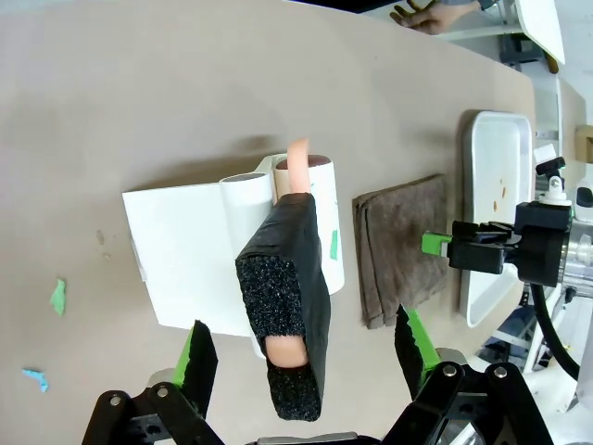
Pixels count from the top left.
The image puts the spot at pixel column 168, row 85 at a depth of twenty-one centimetres.
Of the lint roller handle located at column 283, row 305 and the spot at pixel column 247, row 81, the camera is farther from the spot at pixel column 247, row 81.
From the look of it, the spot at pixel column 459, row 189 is forty-seven centimetres from the camera.
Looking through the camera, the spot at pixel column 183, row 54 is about twenty-one centimetres away.
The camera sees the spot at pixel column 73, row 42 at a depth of sixteen centimetres.
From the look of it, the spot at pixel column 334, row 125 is thirty-one centimetres from the camera.
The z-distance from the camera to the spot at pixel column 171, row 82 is twenty-one centimetres.
